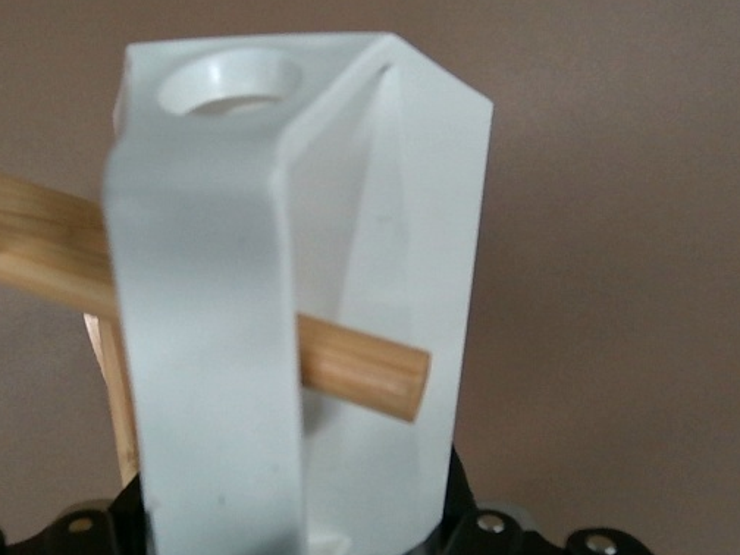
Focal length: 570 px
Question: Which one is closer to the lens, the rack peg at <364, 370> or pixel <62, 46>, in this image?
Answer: rack peg at <364, 370>

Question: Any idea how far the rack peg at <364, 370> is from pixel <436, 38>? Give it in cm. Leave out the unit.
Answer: 33.3

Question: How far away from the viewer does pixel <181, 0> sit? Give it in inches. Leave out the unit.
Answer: 13.2

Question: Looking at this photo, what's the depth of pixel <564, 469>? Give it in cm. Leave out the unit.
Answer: 38.3

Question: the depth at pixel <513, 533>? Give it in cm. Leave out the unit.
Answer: 11.2

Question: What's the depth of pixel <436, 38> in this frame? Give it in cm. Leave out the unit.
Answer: 36.1

